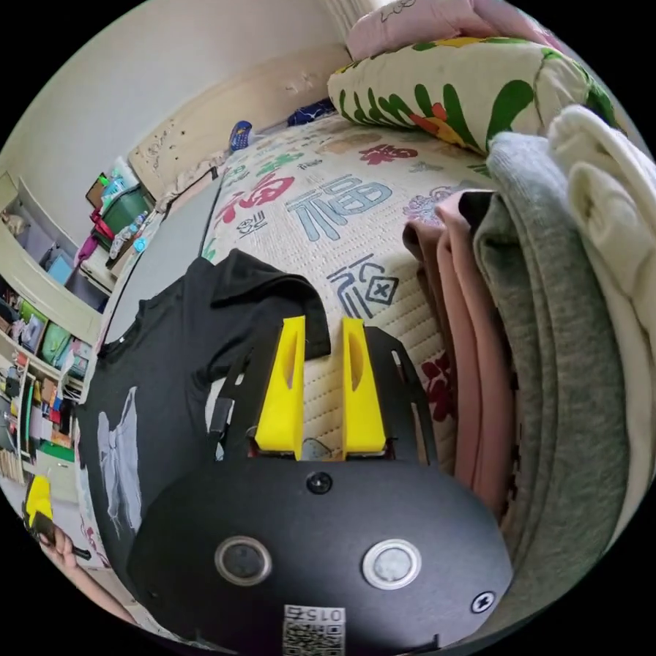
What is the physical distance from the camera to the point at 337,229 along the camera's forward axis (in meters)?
0.352

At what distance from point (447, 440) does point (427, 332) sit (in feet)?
0.389

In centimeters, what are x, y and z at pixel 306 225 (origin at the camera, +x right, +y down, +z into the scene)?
(-4.3, -20.8, 38.8)

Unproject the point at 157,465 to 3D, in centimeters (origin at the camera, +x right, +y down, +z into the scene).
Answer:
(-27.1, 22.4, 21.5)

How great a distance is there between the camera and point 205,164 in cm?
150.8

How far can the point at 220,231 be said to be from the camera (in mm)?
519

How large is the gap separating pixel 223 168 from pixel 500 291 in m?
1.986

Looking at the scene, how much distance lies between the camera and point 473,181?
319 millimetres

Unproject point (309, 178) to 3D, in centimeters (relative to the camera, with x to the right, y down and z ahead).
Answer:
(-5.1, -44.6, 51.8)

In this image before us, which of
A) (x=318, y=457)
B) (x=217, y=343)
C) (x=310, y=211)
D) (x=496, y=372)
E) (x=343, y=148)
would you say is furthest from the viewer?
(x=343, y=148)

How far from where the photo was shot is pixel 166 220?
43.10 inches

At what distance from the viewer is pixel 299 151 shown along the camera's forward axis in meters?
0.740

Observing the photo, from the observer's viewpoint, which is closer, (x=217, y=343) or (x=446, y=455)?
(x=446, y=455)

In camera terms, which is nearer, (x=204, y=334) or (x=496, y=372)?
(x=496, y=372)

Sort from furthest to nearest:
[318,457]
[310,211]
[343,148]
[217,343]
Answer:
1. [343,148]
2. [310,211]
3. [217,343]
4. [318,457]

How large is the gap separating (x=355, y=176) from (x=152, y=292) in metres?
0.703

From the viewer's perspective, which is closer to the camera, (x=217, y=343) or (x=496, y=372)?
(x=496, y=372)

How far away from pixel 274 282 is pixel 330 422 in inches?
7.86

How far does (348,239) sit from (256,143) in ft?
6.889

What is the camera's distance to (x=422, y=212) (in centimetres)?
31.1

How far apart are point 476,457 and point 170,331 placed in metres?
0.498

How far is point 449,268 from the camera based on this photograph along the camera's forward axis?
18.0 cm

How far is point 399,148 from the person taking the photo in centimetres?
48.2
